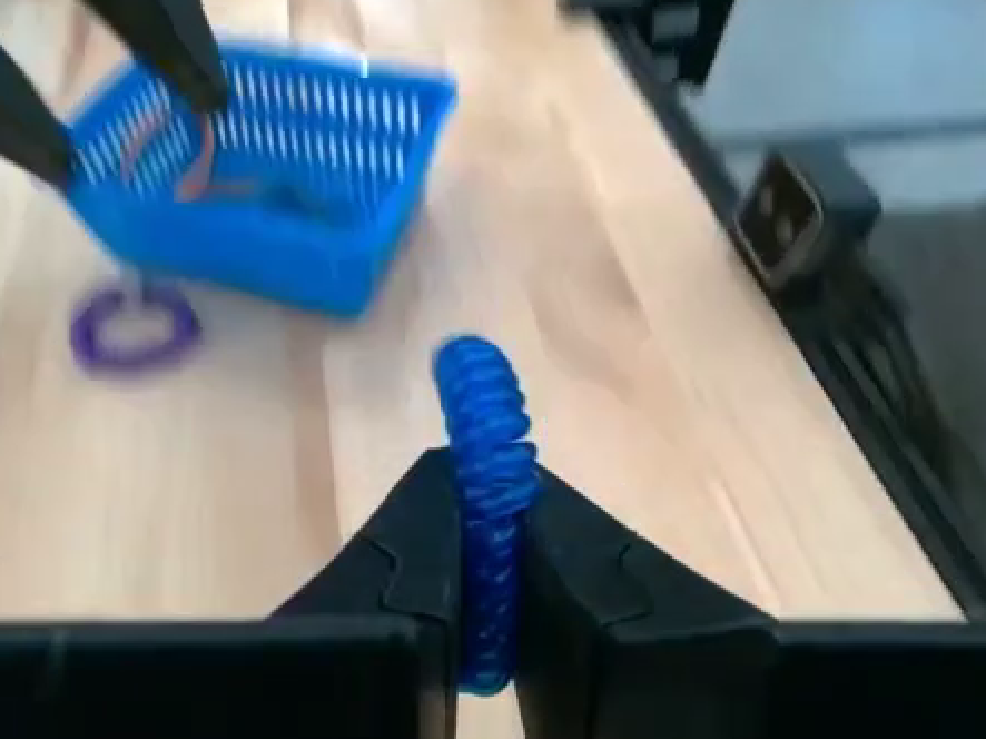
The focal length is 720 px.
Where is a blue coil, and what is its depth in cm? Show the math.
Position in the image: (481, 399)
Opposite edges: (479, 340), (508, 679)
Apparent size = sqrt((508 - 479)^2 + (679 - 340)^2) = 340 px
Physical size: about 4.5 cm
Distance from the camera = focal length * physical size / apparent size = 720 * 4.5 / 340 = 9.5 cm
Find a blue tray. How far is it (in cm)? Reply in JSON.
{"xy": [328, 127], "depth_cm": 35.2}
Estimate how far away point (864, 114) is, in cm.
180.6
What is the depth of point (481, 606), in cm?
8.5
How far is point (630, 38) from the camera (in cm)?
45.2
